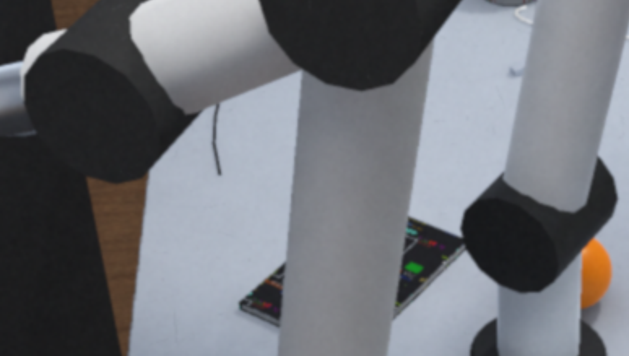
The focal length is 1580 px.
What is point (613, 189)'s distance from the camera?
1306mm

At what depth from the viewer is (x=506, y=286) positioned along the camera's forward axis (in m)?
1.30

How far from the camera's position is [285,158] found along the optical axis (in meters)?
1.72

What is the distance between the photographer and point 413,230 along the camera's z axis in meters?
1.59

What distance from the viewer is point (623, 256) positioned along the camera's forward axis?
60.93 inches

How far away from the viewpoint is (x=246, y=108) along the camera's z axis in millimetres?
1808

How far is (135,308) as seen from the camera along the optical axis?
1541mm

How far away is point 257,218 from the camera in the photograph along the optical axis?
1.64 metres

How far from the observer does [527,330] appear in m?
1.34
